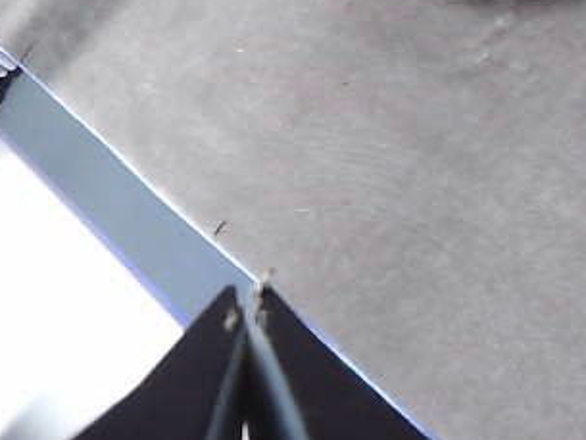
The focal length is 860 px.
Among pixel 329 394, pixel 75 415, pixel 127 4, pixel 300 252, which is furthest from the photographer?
pixel 127 4

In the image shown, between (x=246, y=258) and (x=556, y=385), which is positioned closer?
(x=556, y=385)

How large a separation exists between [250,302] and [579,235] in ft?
0.922

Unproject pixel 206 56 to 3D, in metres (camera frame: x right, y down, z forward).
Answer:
(-0.051, -0.096, 0.503)

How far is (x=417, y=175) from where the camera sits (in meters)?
0.417

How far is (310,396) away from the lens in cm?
9.7

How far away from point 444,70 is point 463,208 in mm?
74

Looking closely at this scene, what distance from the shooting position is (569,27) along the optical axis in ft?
1.331

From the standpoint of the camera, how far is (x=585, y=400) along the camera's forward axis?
354mm

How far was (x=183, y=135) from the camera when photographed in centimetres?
49.0

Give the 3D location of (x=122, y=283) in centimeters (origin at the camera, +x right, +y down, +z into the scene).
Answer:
(-9.5, 3.5, 48.1)

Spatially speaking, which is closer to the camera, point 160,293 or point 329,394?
point 329,394

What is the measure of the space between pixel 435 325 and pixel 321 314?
5.5 cm

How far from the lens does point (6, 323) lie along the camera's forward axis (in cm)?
50.8

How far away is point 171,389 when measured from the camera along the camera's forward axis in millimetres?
97

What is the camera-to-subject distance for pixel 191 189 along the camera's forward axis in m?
0.475

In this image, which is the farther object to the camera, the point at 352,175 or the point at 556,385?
the point at 352,175

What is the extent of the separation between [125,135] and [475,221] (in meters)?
0.220

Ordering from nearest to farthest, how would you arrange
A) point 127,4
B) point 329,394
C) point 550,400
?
point 329,394 → point 550,400 → point 127,4

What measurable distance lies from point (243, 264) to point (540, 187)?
0.495 ft

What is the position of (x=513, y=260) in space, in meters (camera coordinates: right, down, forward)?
(0.095, 0.017, 0.383)

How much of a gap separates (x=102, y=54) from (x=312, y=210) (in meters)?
0.196

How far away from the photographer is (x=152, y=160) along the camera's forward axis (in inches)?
19.47
